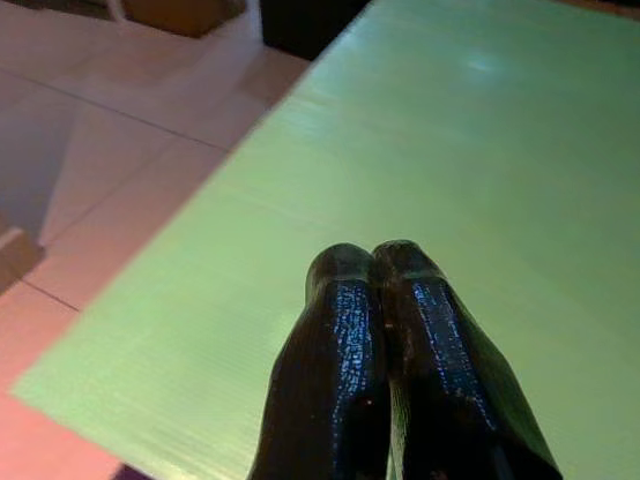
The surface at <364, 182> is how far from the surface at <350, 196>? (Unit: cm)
1.7 cm.
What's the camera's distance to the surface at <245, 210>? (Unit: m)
0.294 m.
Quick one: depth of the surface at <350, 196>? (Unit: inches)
11.9 in.
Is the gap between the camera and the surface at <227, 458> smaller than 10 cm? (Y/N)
N.
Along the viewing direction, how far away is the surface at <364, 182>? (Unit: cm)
31.2 cm.
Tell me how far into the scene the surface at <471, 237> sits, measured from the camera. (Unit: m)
0.283 m.
